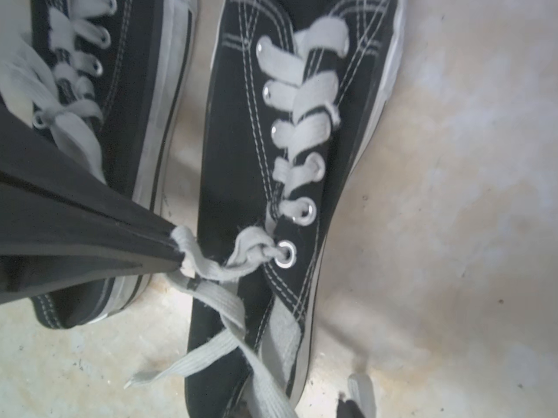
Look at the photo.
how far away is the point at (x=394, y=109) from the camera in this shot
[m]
0.149
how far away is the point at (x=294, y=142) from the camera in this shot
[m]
0.114
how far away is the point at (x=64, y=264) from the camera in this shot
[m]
0.120
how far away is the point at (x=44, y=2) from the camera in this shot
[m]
0.169
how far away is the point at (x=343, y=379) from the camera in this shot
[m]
0.150
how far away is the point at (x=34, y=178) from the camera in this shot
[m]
0.095
